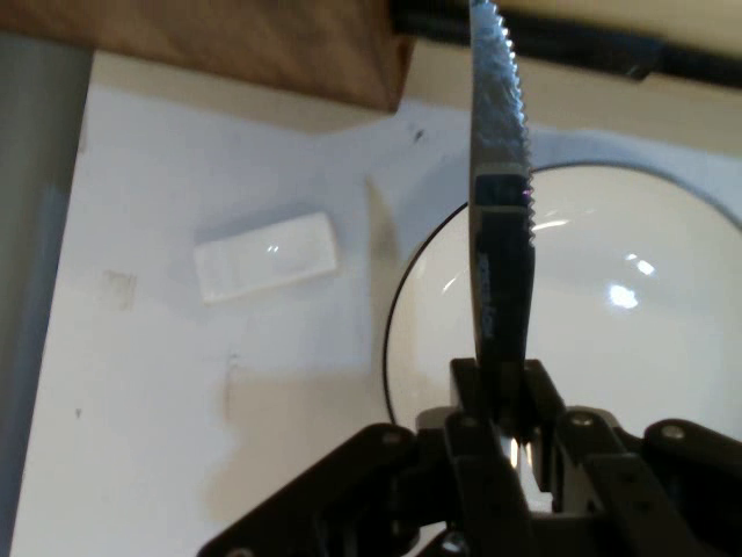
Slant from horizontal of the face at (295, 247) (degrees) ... 3
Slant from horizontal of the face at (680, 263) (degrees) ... 20
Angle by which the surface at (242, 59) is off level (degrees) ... 90
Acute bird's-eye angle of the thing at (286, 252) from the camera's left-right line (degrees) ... 14
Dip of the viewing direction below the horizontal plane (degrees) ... 81
